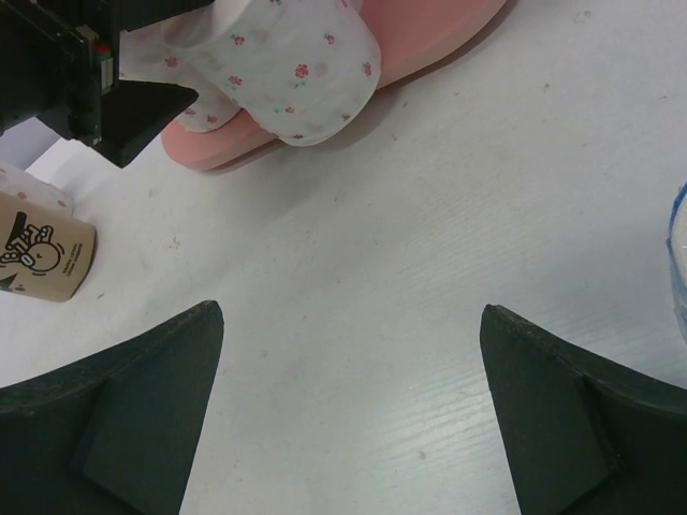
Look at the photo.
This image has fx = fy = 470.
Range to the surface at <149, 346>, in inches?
4.1 inches

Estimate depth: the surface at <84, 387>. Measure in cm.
8.1 centimetres

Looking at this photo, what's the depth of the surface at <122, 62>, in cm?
34.4 centimetres

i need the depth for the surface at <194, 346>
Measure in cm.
12.6 centimetres

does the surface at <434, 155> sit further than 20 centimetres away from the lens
yes

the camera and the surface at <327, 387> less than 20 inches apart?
yes

